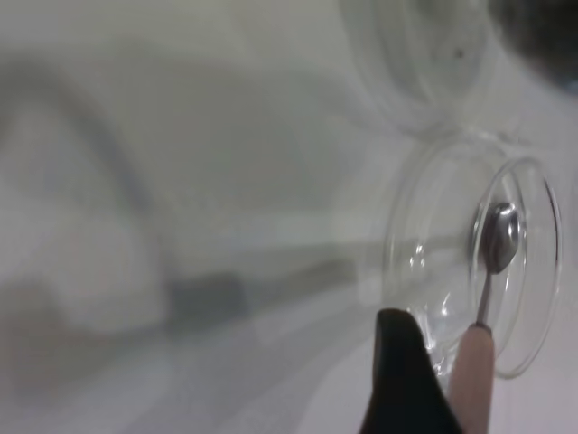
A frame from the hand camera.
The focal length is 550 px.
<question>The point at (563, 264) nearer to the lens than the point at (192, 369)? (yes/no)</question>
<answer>No</answer>
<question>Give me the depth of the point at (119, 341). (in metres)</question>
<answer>0.114</answer>
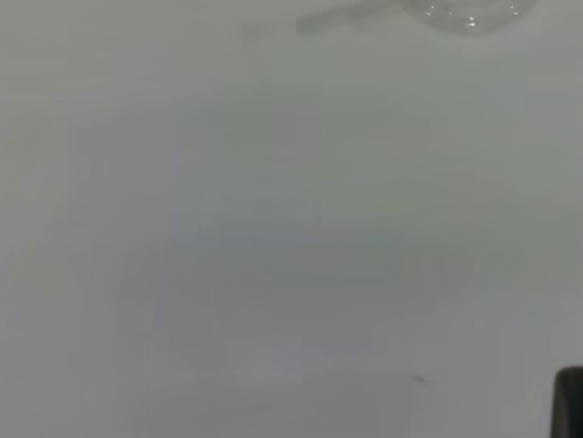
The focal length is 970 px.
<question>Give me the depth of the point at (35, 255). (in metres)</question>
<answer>0.510</answer>
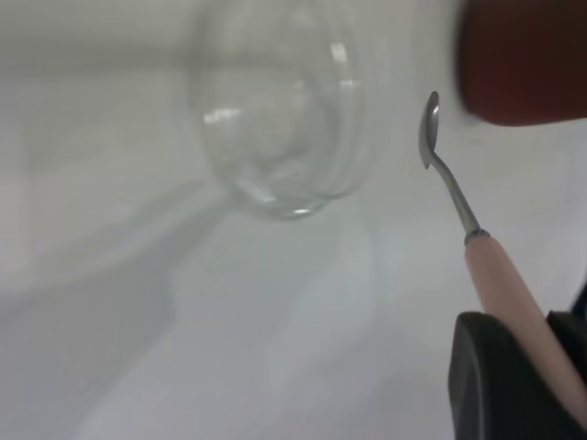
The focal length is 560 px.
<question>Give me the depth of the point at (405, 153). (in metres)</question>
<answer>0.307</answer>
